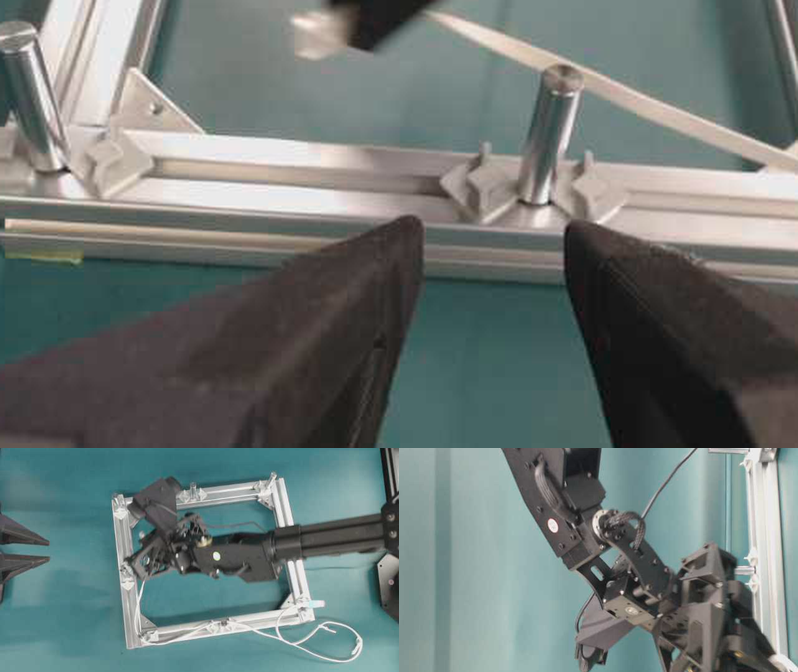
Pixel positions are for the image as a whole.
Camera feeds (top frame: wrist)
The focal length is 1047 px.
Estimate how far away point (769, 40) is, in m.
0.419
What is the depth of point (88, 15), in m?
0.361
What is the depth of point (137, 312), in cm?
31.5
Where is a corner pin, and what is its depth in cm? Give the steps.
Location: (27, 91)
Edges: (10, 104), (53, 91)
Apparent size = √((53 − 10)² + (104 − 91)²) = 45 px
Real size ≈ 1.2 cm
Depth = focal length × real size / apparent size = 1047 × 1.2 / 45 = 27.9 cm
